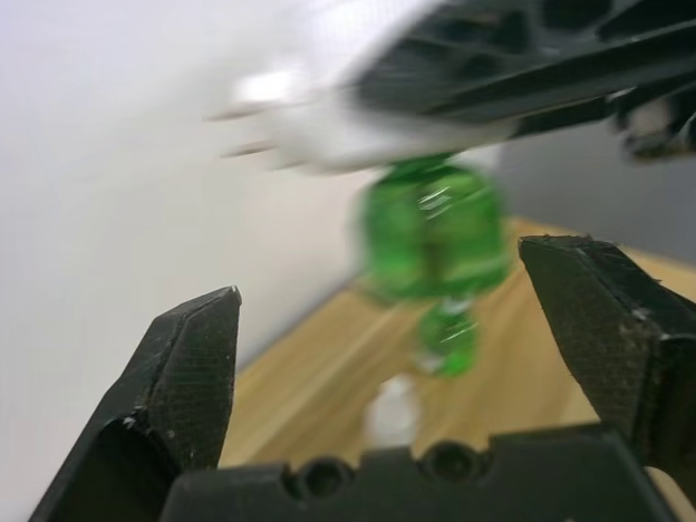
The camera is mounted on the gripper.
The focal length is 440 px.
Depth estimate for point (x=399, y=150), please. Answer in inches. Point (x=399, y=150) lies at roughly 3.7 inches from the camera.
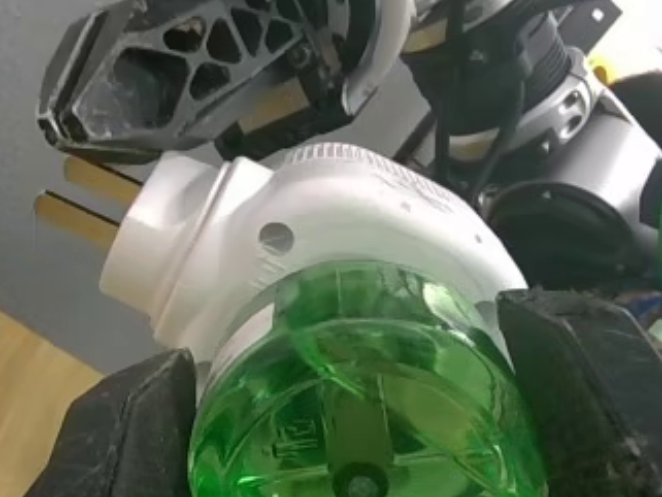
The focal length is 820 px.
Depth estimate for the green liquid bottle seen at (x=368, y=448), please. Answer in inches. The green liquid bottle seen at (x=368, y=448) lies at roughly 3.8 inches from the camera.
